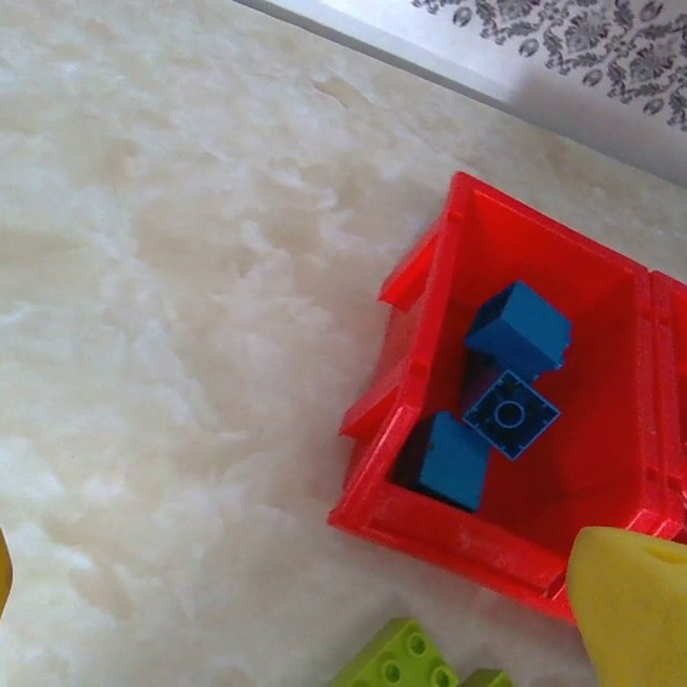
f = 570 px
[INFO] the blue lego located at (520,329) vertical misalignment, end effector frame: down by 4cm
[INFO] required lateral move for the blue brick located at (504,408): right
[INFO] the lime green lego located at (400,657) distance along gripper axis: 8cm
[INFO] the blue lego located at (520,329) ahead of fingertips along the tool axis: 19cm
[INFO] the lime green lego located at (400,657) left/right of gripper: right
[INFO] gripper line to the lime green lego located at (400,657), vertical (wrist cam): down by 14cm
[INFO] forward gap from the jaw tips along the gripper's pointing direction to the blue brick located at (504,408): 16cm
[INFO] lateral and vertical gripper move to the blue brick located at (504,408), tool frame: right by 10cm, then down by 7cm
